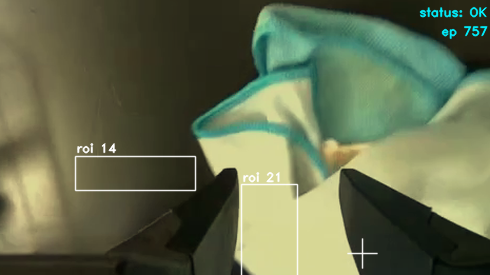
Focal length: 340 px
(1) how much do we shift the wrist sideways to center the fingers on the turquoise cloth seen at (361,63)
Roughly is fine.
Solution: 47mm right
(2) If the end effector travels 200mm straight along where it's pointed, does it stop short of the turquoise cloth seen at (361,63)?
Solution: No
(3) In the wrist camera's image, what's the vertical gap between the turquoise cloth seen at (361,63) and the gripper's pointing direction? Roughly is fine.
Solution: 22mm up
